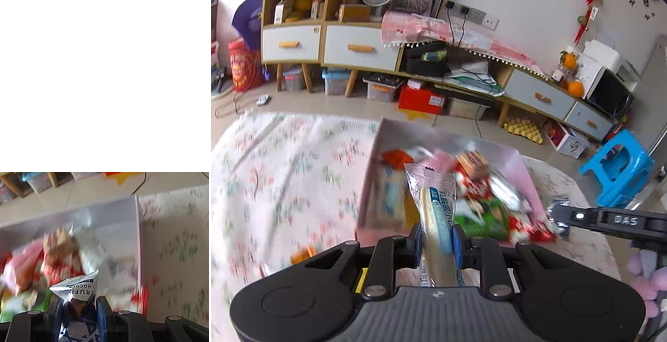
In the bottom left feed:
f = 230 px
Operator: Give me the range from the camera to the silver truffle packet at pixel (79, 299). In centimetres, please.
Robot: about 12.7 centimetres
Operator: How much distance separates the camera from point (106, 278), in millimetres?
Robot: about 236 millimetres
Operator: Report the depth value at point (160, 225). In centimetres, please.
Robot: about 30.8 centimetres
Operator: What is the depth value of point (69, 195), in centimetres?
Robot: about 104.8 centimetres
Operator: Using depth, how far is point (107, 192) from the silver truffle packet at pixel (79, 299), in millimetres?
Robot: about 886 millimetres
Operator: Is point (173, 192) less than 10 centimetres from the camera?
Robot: no
